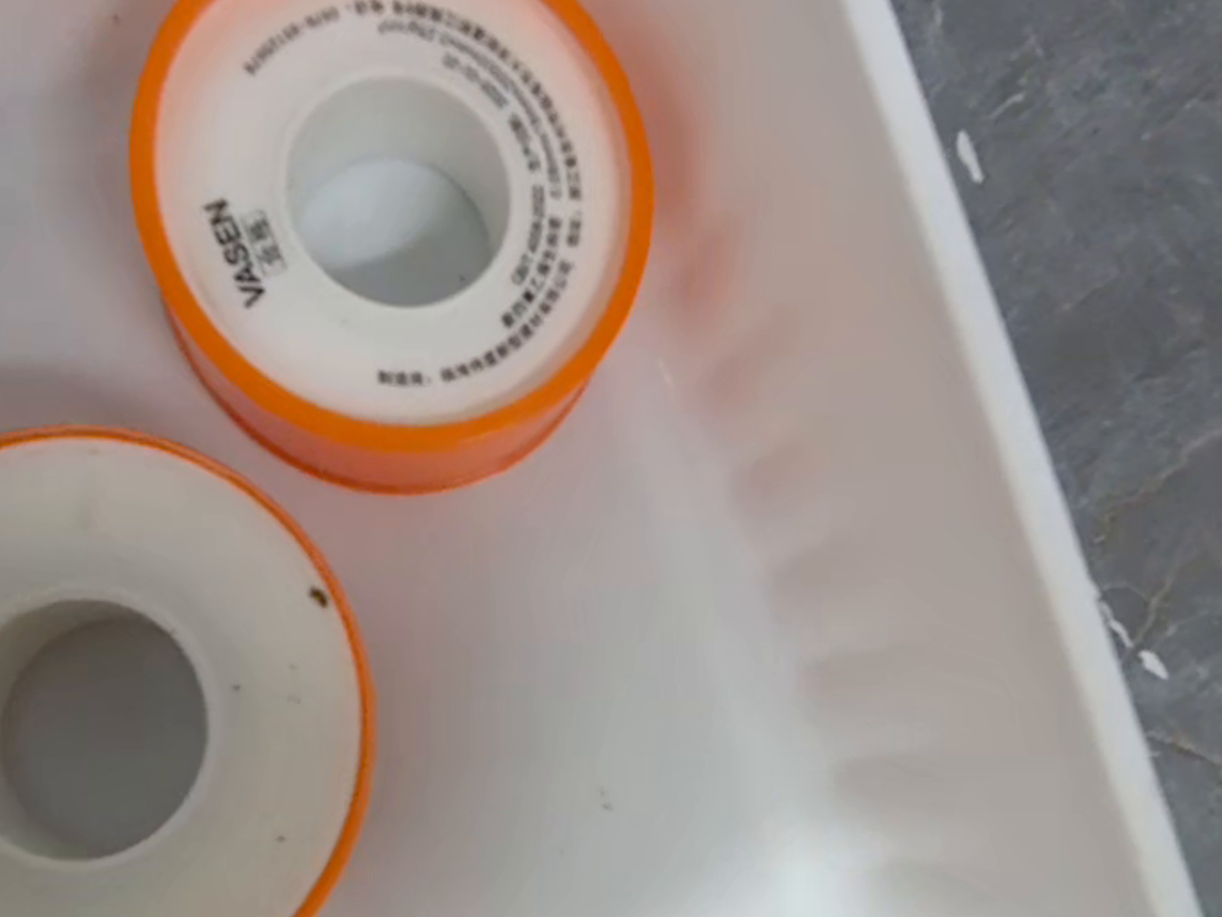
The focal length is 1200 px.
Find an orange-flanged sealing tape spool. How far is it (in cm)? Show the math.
Position in the image: (393, 141)
Opposite edges: (158, 278), (638, 106)
Apparent span = √((638 - 158)² + (278 - 106)²) = 510 px
True span ≈ 6.9 cm
Distance from the camera = focal length × true span / apparent span = 1200 × 6.9 / 510 = 16.2 cm
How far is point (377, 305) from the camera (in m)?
0.16
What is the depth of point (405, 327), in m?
0.16
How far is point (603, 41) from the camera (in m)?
0.17
